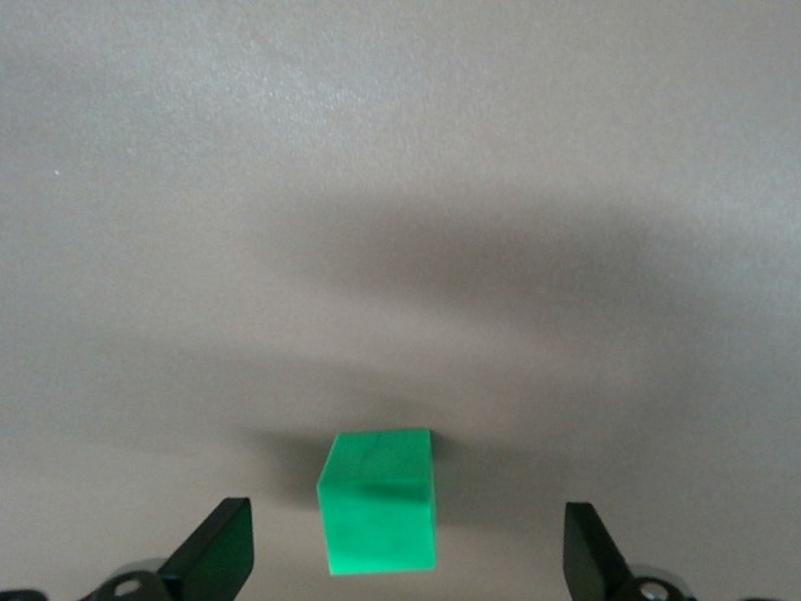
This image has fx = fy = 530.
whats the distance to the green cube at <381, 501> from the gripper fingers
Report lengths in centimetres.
1.7 centimetres

